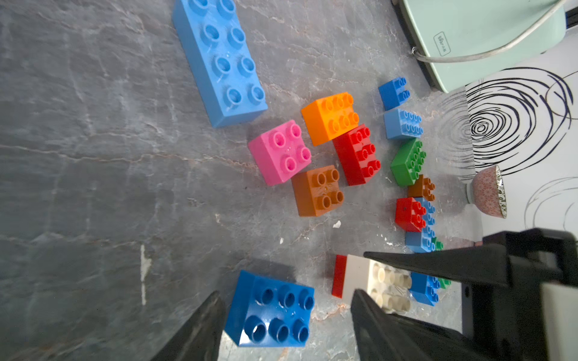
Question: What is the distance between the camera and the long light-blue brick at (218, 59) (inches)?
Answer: 4.2 in.

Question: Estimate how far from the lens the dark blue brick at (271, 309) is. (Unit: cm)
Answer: 11.2 cm.

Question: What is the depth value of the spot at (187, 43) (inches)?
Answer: 4.5 in.

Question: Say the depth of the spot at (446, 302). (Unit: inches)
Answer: 13.0 in.

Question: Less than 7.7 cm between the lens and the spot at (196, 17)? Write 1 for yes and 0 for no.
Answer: 0

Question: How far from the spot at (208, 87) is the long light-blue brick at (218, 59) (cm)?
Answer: 1.5 cm.

